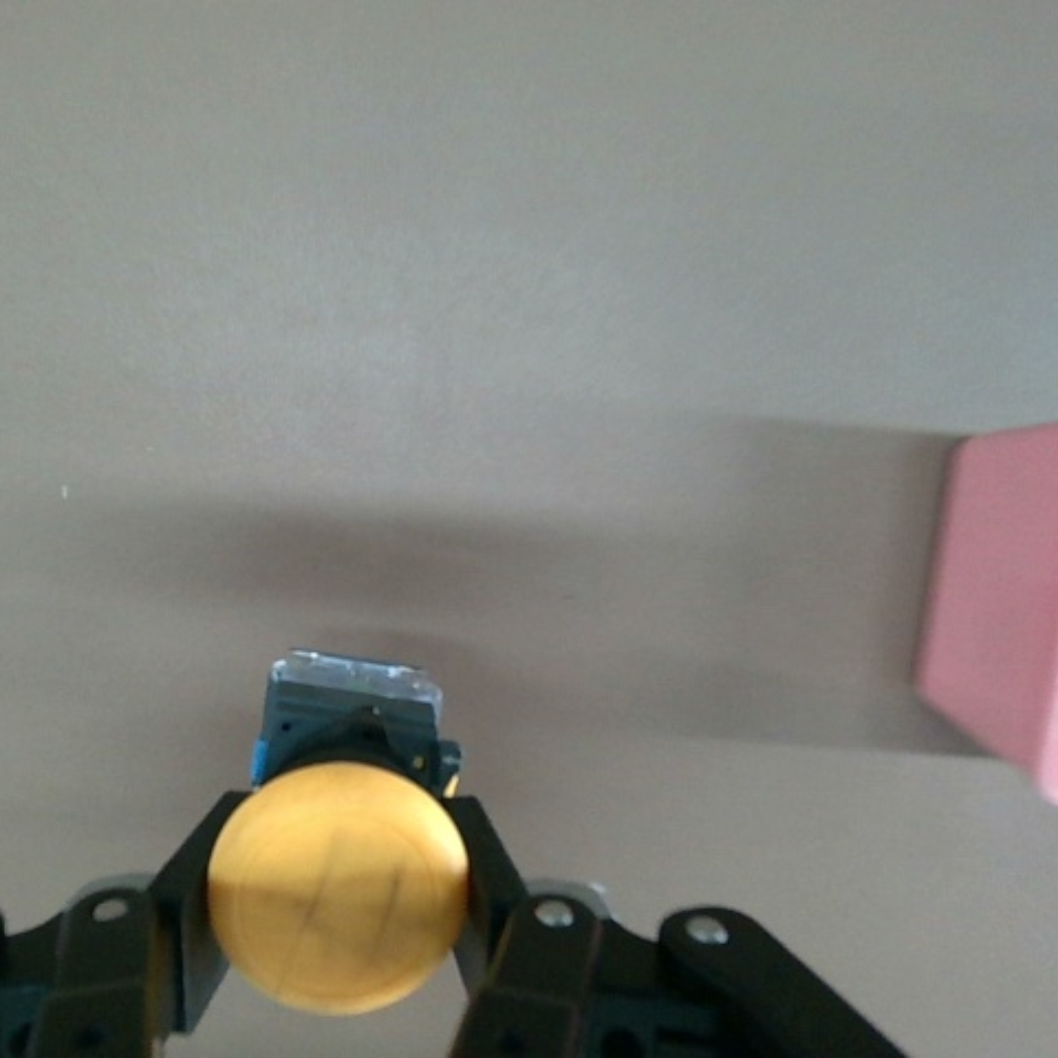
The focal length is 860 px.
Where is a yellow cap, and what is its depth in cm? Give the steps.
Position in the image: (336, 871)
Edges: (210, 888), (466, 888)
Size in pixels = 466 − 210 = 256 px
True size ≈ 3.8 cm
Depth = focal length × true size ÷ size in pixels = 860 × 3.8 ÷ 256 = 12.8 cm
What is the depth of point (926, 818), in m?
0.303
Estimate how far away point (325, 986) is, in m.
0.123
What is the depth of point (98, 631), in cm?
28.8
